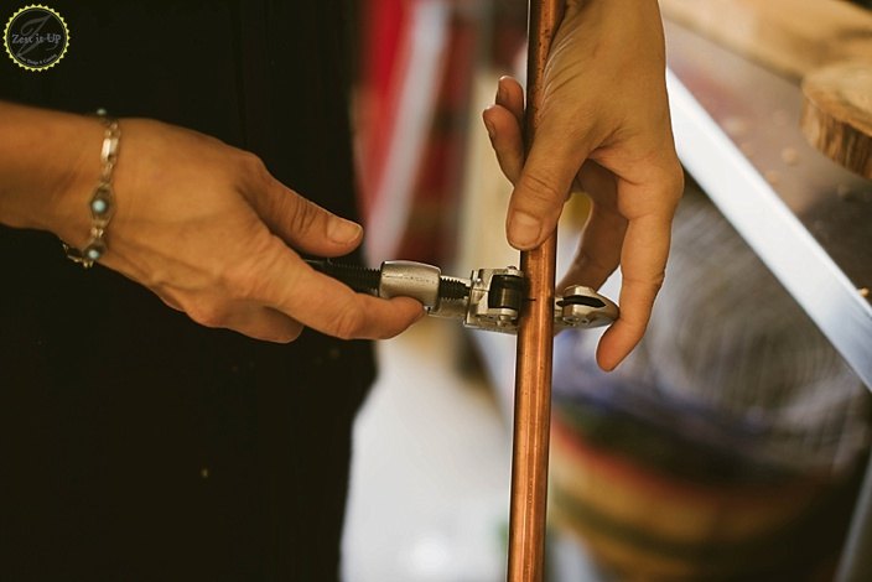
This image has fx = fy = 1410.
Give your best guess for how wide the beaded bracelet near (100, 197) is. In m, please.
0.009 metres
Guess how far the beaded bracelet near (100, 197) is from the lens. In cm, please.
53.2 centimetres
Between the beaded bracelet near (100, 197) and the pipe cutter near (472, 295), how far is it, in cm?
15.4 centimetres
